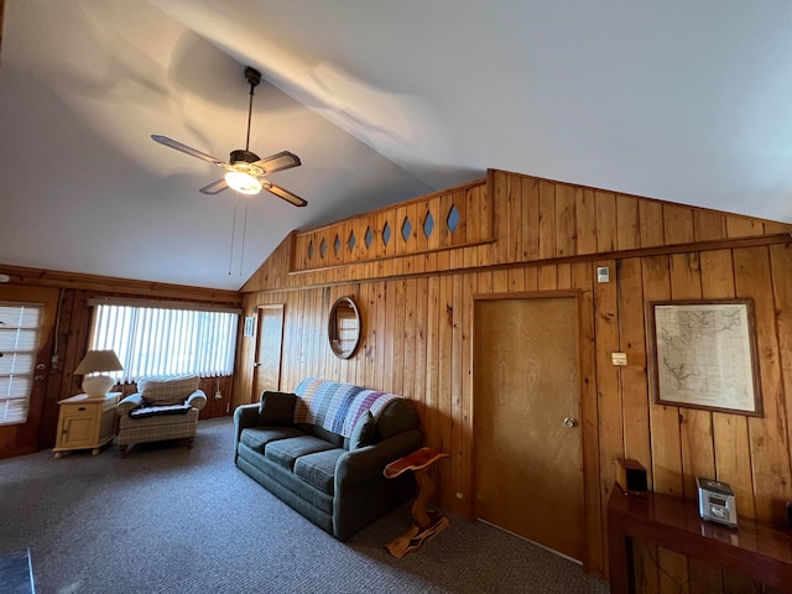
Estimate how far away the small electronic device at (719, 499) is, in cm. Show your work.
Edge pixels: (697, 476), (736, 527)
True span ≈ 33.9 cm
Span in pixels = √((736 − 697)² + (527 − 476)²) = 64 px
Focal length ≈ 330 px
Distance = focal length × true span ÷ span in pixels = 330 × 33.9 ÷ 64 = 174.8 cm
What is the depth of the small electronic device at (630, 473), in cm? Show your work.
Edge pixels: (632, 458), (632, 493)
True span ≈ 21.6 cm
Span in pixels = 493 − 458 = 35 px
Distance = focal length × true span ÷ span in pixels = 330 × 21.6 ÷ 35 = 203.7 cm
